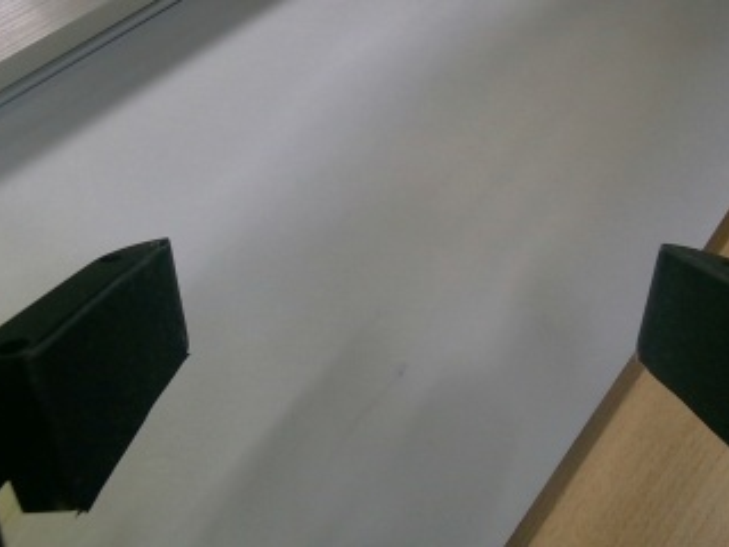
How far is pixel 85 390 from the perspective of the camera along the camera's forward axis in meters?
0.071

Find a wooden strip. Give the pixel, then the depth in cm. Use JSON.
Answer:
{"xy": [648, 454], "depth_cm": 13.2}

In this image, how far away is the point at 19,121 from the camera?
0.205m

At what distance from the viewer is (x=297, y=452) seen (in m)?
0.125

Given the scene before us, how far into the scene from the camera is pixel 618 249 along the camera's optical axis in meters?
0.149

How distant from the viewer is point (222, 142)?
0.188 meters

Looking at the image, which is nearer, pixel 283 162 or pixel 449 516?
pixel 449 516

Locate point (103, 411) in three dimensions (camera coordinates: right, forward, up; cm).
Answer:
(-3.9, 7.5, -2.1)

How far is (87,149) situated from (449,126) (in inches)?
5.46

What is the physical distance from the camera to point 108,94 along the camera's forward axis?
209 mm

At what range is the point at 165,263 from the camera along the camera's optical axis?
92mm

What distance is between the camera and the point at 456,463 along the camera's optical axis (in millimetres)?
121

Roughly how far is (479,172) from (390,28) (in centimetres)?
9.1

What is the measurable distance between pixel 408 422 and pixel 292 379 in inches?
1.33

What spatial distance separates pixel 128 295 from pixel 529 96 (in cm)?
16.3

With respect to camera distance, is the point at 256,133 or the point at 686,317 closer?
the point at 686,317

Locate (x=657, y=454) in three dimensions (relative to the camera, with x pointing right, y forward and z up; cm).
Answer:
(8.0, 13.1, -4.9)

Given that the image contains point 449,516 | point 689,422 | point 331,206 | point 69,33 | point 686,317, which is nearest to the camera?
point 686,317
